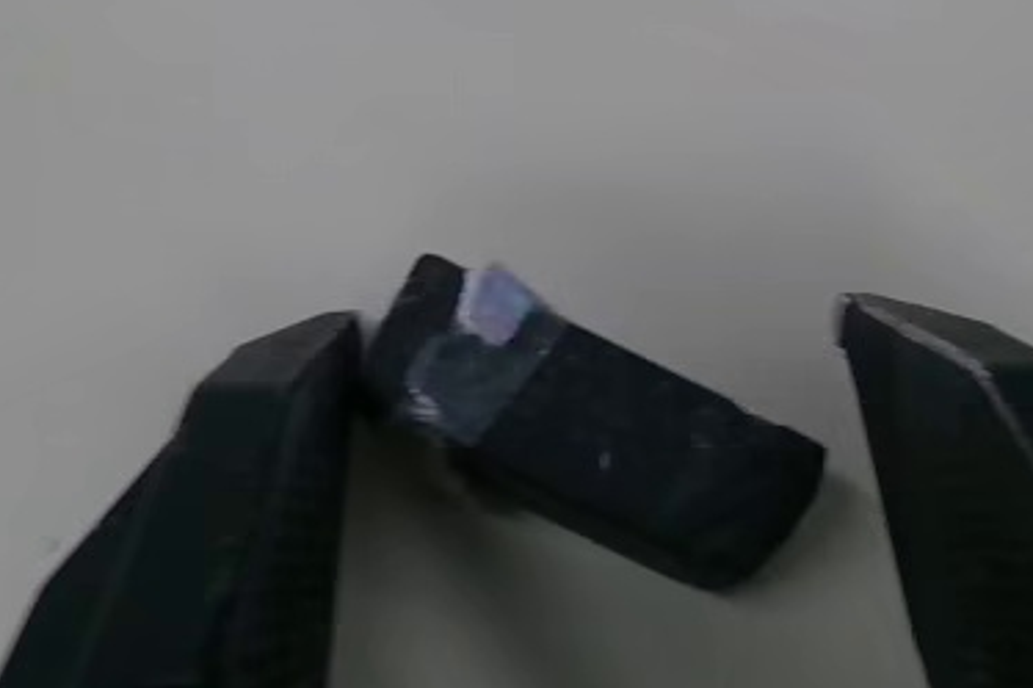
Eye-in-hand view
Quick one: is the small dark block under 3.2cm wide? (Y/N) -> Y
Longest side of the small dark block — how long? -> Approx. 3.8cm
How much distance separates the camera from the small dark block? -> Approx. 9.0cm
